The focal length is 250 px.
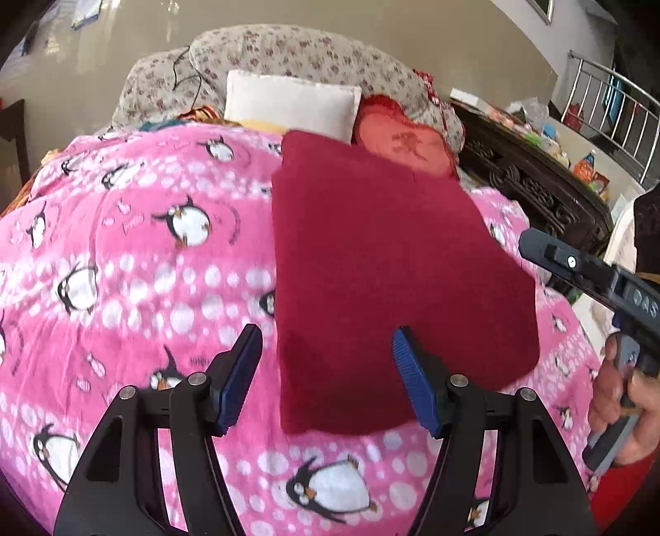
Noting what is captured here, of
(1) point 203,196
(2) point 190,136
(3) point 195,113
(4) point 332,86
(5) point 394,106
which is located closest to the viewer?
(1) point 203,196

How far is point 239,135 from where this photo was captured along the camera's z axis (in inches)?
12.50

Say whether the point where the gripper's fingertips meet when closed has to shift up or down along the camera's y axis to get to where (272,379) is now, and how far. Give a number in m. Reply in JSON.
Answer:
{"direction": "down", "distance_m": 0.037}

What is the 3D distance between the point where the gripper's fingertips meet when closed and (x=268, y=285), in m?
0.077

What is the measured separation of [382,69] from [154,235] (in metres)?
0.913

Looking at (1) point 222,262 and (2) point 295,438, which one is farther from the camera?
(1) point 222,262

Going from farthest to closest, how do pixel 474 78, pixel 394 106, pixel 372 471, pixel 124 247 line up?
pixel 474 78 > pixel 394 106 > pixel 124 247 > pixel 372 471

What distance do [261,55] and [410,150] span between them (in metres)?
0.565

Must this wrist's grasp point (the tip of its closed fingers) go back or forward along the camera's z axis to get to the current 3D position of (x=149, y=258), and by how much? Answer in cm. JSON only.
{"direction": "forward", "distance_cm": 2.8}

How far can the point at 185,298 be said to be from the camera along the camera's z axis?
0.162m

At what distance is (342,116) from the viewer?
2.124ft

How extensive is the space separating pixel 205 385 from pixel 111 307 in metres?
0.143

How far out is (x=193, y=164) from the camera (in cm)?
22.8

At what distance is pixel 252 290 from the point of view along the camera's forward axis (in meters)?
0.184

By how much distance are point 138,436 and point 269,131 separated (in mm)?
633

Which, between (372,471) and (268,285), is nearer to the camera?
(372,471)

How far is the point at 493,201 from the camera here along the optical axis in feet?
1.820

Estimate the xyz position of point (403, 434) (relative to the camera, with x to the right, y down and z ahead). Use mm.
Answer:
(55, 119, 150)

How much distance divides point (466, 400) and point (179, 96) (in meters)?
0.873

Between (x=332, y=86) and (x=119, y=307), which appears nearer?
(x=119, y=307)

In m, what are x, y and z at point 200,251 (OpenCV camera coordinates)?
(-0.096, -0.014, 0.175)

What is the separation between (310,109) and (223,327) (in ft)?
2.109

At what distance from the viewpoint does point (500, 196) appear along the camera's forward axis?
60.8cm

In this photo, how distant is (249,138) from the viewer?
32.5cm

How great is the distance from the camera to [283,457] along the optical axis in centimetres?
12.6

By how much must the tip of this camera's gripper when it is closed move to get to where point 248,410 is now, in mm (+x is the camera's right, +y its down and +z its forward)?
(-50, 55, 8)

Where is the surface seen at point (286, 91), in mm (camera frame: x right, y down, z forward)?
(-114, -497, 575)
